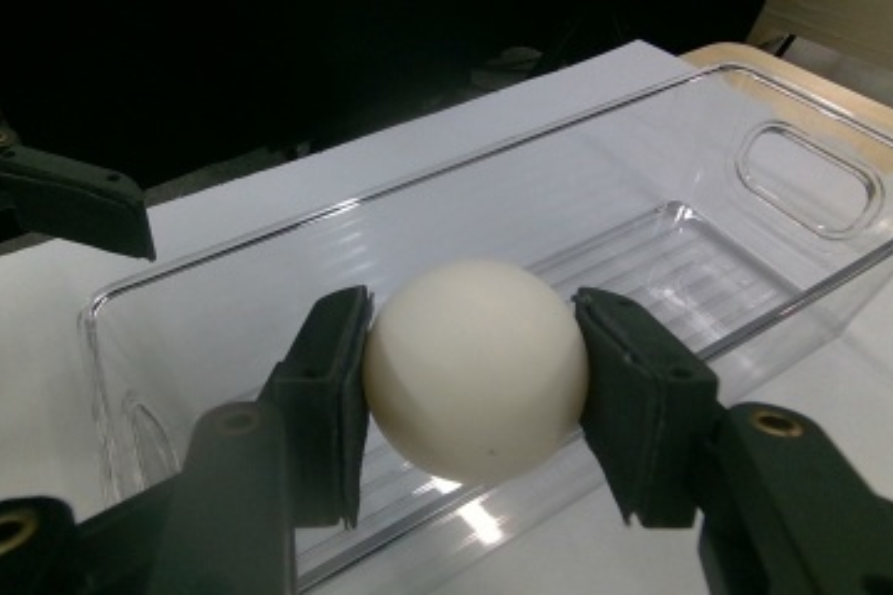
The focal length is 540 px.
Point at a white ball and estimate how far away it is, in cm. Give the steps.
Location: (494, 435)
Edges: (373, 413), (580, 330)
Size in pixels = sqrt((580 - 373)^2 + (413 - 330)^2) = 223 px
Real size ≈ 3.6 cm
Distance = focal length * real size / size in pixels = 540 * 3.6 / 223 = 8.7 cm
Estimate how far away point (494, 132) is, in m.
0.33
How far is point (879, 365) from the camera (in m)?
0.21
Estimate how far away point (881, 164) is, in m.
0.19
